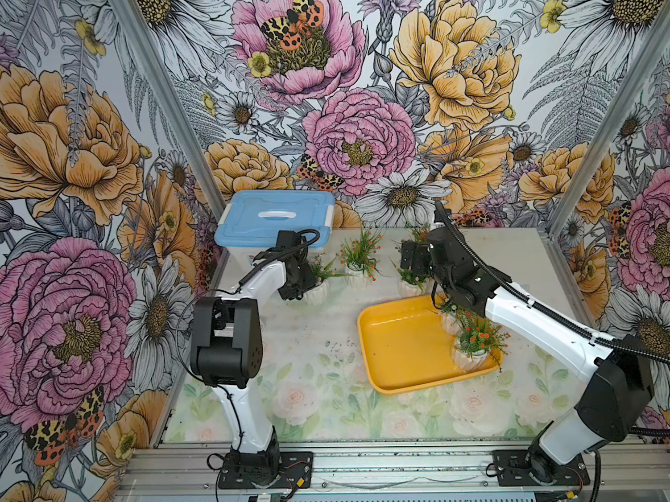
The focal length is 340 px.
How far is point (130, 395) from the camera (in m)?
0.77
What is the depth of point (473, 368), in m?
0.89
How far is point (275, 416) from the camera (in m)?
0.83
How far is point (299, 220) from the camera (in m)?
1.02
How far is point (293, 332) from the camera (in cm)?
98.9
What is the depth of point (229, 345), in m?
0.52
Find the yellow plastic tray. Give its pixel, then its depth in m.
(405, 346), 0.947 m
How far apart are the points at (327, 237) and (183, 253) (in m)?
0.42
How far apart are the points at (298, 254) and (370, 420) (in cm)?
44.1
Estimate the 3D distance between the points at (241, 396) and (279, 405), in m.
0.33
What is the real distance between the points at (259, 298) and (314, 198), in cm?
56.9
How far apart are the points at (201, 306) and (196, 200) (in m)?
0.66
